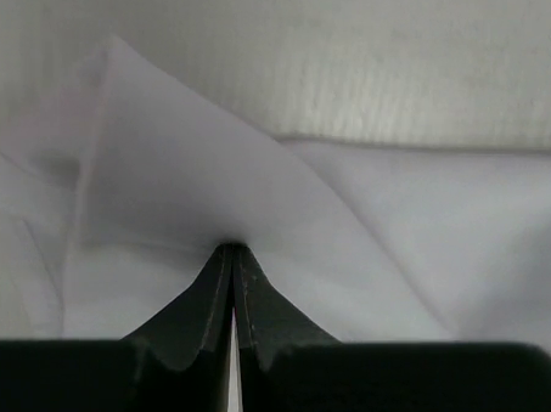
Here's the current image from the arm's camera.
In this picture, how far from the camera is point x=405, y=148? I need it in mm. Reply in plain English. 164 millimeters, roughly.
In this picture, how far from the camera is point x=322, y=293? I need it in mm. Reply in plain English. 167 millimeters, roughly.
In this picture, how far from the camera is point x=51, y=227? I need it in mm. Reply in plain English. 153 millimeters, roughly.
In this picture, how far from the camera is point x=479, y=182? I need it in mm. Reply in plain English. 164 millimeters, roughly.
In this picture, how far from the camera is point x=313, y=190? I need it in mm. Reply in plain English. 155 millimeters, roughly.
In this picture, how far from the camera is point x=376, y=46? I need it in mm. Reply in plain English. 154 millimeters, roughly.
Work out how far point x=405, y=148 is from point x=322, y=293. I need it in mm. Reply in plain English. Looks like 57 millimeters.
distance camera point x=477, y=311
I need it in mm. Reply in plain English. Roughly 176 millimeters from the viewpoint.
